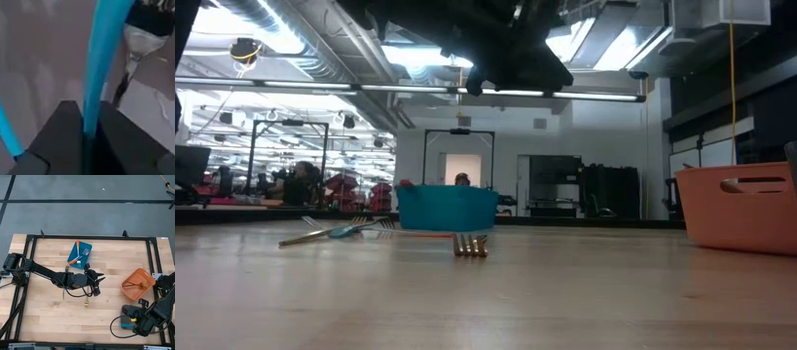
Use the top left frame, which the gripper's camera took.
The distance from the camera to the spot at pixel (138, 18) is 19.2 cm.
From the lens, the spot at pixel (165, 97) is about 21.5 cm away.
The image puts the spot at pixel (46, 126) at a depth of 8.8 cm.
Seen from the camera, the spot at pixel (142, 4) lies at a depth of 19.0 cm.
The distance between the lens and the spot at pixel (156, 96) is 21.5 cm.
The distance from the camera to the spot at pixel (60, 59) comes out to 21.1 cm.
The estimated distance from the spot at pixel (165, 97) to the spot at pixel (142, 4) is 5.3 cm.
